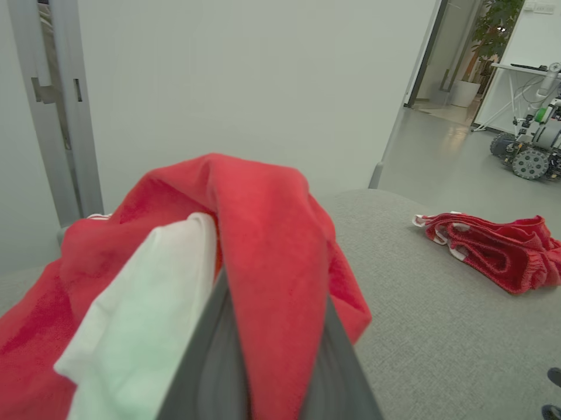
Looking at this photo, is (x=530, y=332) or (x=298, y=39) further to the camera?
(x=298, y=39)

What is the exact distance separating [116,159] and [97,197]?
0.273ft

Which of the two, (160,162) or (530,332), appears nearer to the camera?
(530,332)

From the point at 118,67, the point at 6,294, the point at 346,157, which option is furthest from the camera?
the point at 346,157

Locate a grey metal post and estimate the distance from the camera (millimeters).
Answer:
[51, 112], 407 millimeters

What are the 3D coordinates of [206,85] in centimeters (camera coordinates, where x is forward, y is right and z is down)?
(54.2, -14.4, -24.5)

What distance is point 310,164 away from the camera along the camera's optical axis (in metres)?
0.854

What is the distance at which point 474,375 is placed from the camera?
247 mm

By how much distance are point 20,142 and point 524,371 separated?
682 mm

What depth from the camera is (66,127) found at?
1.408ft

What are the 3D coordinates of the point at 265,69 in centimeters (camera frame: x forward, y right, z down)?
(60.7, -3.1, -30.5)

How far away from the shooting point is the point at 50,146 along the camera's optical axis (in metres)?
0.428

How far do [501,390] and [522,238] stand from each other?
0.184 m

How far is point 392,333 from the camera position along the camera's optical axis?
0.868ft

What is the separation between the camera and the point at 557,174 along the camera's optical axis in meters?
2.485

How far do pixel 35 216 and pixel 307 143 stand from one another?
2.095ft

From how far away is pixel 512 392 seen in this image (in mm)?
240

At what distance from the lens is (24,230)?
1.511 ft
